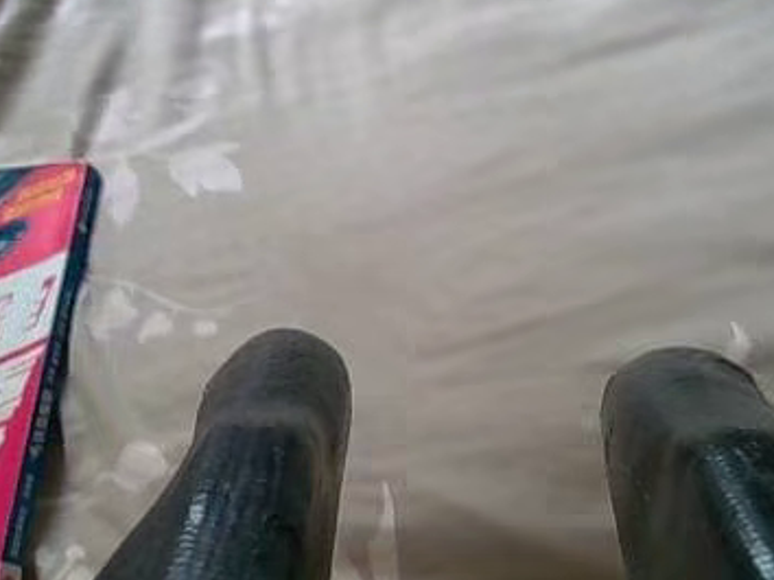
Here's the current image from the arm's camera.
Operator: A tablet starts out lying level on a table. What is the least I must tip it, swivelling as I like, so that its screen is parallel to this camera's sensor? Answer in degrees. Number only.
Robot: 34
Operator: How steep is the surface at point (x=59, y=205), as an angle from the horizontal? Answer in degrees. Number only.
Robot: 3
